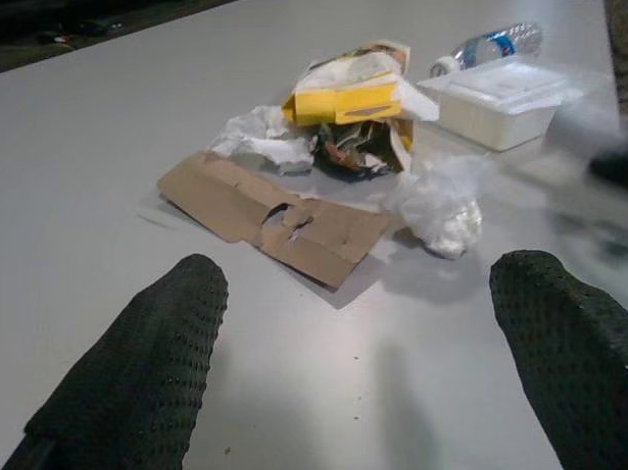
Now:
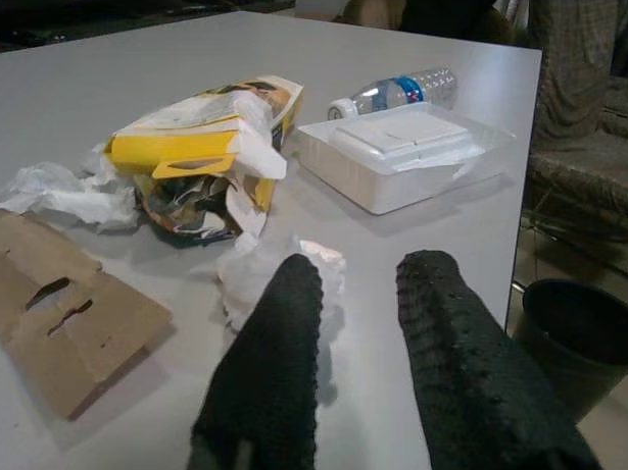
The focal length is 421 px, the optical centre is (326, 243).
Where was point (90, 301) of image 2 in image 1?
[311, 217]
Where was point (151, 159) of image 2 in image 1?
[328, 110]
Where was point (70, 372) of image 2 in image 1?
[327, 260]
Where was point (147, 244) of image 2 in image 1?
[323, 181]
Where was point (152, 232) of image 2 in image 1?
[322, 173]
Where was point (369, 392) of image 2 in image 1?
hidden
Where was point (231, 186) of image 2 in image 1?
[391, 129]
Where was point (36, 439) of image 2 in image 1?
[318, 302]
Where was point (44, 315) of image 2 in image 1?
[277, 229]
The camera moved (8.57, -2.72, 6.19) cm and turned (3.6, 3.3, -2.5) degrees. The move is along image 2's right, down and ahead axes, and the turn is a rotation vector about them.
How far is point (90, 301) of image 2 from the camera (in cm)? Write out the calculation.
In image 1: (311, 217)
Lens distortion: small
Corrected for the turn = (311, 217) rotated by (-3.6, -3.3, 2.5) degrees = (287, 242)
Shift in x = 287 - 90 = 197 px
Pixels from centre = 287 - 326 = -39 px
Depth = (focal length * move right - pixels from centre * move ahead) / shift = (421 * 8.57 - (-39) * 6.19) / 197 = (3607.97 - (-241.41)) / 197 = 3849.38 / 197 = 19.5 cm
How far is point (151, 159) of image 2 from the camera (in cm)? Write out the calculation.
In image 1: (328, 110)
Lens distortion: small
Corrected for the turn = (328, 110) rotated by (-3.6, -3.3, 2.5) degrees = (309, 138)
Shift in x = 309 - 151 = 158 px
Pixels from centre = 309 - 326 = -17 px
Depth = (focal length * move right - pixels from centre * move ahead) / shift = (421 * 8.57 - (-17) * 6.19) / 158 = (3607.97 - (-105.23)) / 158 = 3713.2 / 158 = 23.5 cm
